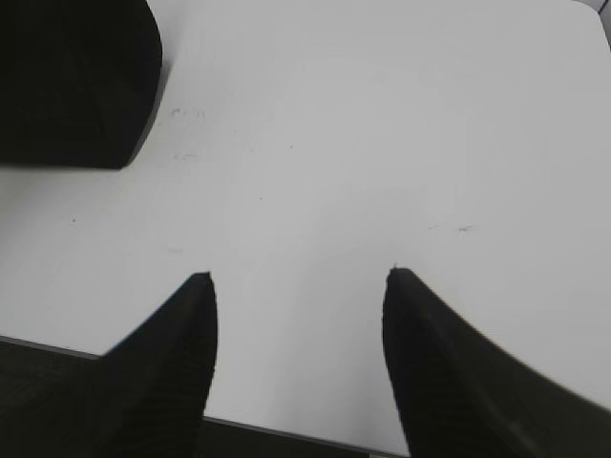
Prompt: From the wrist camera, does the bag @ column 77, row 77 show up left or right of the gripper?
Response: left

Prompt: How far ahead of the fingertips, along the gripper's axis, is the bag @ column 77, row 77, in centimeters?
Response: 21.8

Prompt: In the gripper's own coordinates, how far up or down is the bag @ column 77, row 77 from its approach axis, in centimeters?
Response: up 2.6

